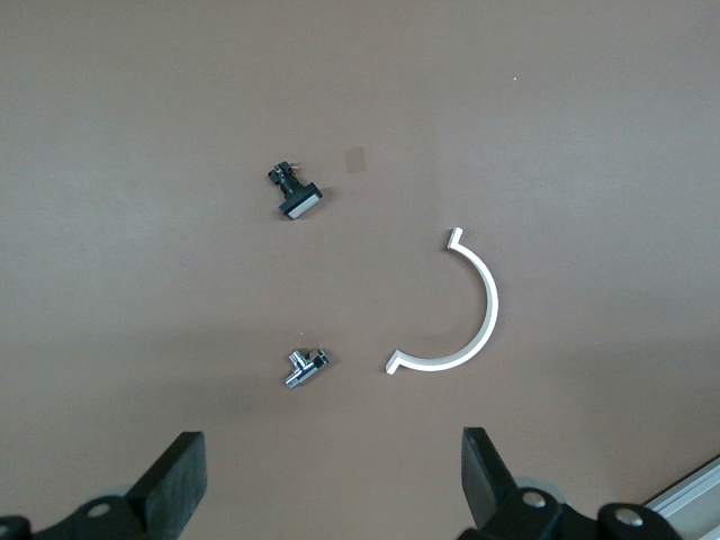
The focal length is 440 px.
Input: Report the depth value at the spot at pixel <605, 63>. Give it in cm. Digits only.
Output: 51.6
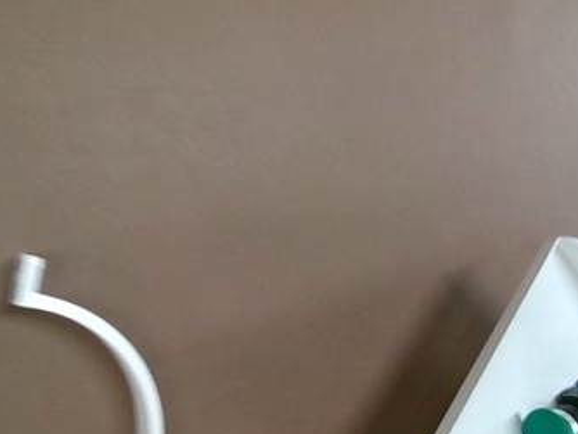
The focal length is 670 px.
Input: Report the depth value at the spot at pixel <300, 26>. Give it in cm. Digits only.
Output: 44.4
